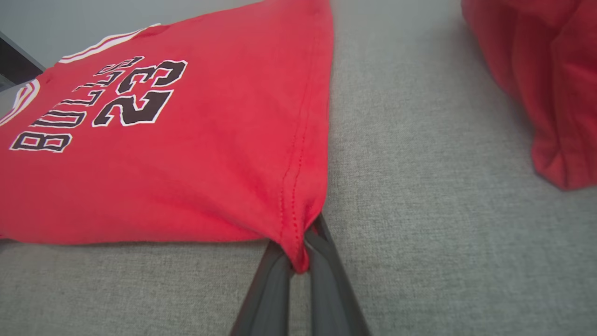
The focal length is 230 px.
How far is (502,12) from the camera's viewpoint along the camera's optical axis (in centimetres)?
12.2

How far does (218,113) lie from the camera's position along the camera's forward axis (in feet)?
0.532

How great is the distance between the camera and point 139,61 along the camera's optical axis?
0.806 feet

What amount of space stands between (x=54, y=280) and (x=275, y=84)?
19.7 centimetres

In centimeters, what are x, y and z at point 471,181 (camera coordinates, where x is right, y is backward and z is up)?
(8.6, -11.4, 0.3)

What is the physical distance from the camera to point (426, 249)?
104 millimetres

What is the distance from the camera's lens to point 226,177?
12.9 centimetres

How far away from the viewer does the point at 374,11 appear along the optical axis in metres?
0.212

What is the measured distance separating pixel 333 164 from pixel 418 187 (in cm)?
4.6

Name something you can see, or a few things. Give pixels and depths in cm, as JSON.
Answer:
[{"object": "red cloth", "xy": [546, 79], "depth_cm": 10.4}]

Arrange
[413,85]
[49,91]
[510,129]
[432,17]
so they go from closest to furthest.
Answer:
1. [510,129]
2. [413,85]
3. [432,17]
4. [49,91]

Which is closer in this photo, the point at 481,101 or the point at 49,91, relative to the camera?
the point at 481,101

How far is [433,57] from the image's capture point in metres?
0.162

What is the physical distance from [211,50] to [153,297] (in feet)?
0.698

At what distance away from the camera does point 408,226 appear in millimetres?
110

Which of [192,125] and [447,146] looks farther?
[192,125]

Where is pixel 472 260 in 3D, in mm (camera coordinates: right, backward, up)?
(75, -98, -32)

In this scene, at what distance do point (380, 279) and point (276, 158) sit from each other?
0.253ft
